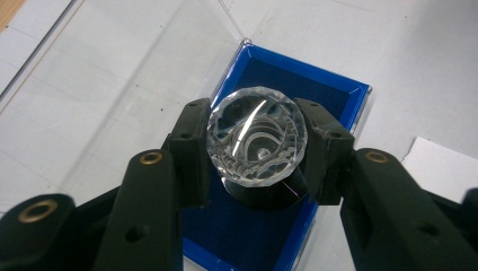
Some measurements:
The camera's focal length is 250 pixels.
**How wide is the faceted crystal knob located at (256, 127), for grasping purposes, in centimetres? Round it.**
3

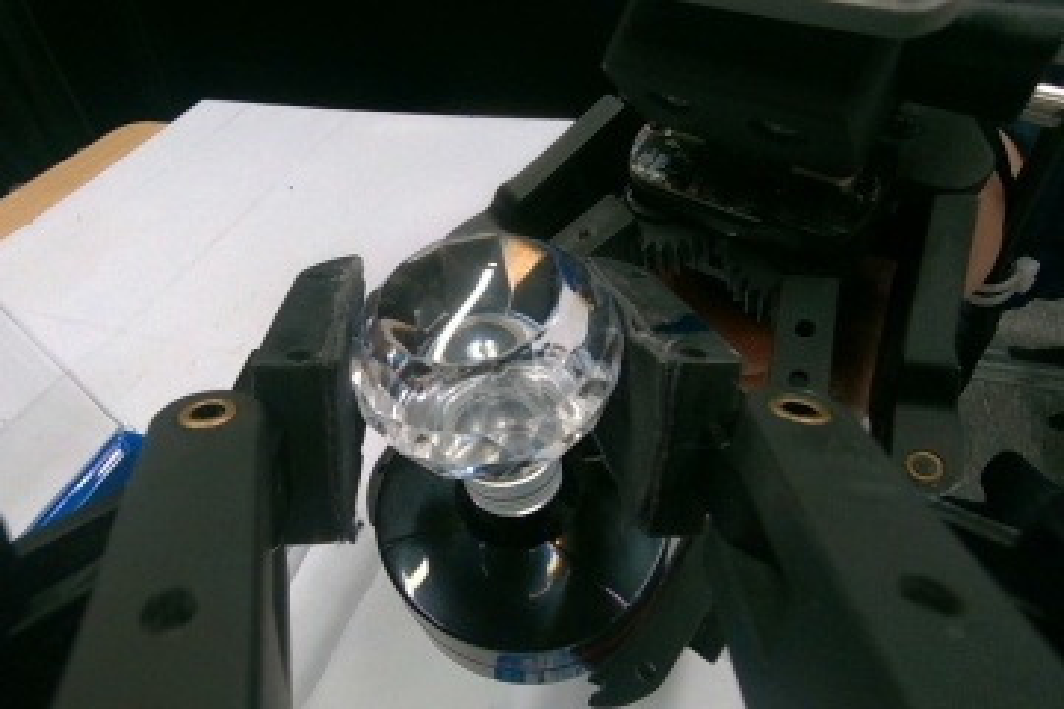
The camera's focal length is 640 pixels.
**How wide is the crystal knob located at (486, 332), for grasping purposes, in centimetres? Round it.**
3

